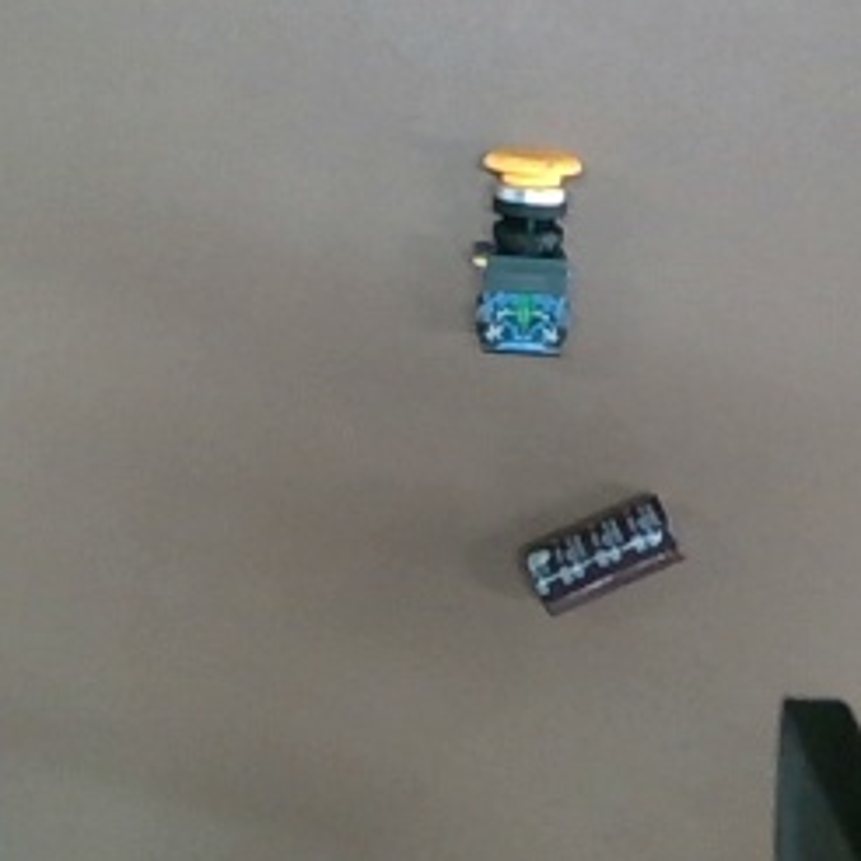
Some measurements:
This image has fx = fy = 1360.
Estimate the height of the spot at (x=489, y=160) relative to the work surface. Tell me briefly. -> It's 0.026 meters up.
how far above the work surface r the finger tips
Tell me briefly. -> The tips are 0.401 meters up.
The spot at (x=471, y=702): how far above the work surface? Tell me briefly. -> It's 0.000 meters up.
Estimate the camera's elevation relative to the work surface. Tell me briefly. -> It's 0.556 meters up.
